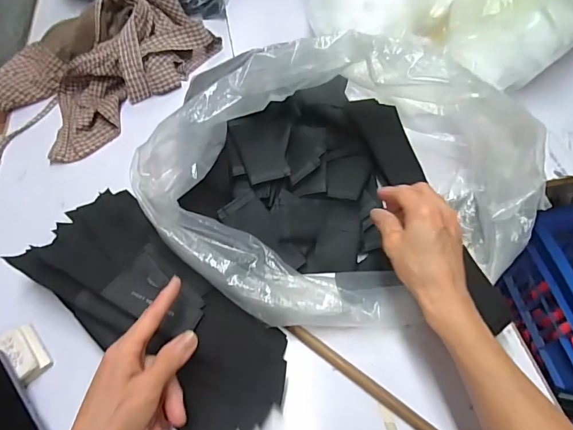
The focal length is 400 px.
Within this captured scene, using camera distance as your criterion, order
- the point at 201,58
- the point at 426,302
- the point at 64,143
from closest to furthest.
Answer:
the point at 426,302 < the point at 64,143 < the point at 201,58

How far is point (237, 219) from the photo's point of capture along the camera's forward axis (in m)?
0.441

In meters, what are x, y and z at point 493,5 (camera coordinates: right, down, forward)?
(0.272, -0.276, 0.527)

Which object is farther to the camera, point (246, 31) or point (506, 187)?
point (246, 31)

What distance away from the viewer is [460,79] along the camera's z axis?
15.60 inches

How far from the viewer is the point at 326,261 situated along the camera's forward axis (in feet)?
1.468

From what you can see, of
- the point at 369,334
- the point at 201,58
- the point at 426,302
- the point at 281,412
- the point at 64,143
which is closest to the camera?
the point at 426,302

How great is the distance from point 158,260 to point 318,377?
0.215 metres

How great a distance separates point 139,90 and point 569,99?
0.661 meters

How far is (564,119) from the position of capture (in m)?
0.581

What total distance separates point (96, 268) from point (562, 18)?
670 mm

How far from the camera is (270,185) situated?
0.464 metres

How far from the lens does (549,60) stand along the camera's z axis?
549mm

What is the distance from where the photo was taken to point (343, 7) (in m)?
0.596

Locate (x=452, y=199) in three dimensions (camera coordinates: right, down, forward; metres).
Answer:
(0.207, -0.020, 0.506)

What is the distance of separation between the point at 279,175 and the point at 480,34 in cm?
34.1

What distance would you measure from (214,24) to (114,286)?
0.564 metres

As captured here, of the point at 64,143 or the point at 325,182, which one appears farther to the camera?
the point at 64,143

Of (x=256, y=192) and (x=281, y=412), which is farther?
(x=256, y=192)

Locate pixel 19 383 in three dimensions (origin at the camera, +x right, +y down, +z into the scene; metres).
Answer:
(-0.268, 0.169, 0.393)

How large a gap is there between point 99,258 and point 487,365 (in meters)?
0.389

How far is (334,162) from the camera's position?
1.745 feet

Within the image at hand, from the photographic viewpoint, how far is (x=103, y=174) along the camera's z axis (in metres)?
0.582
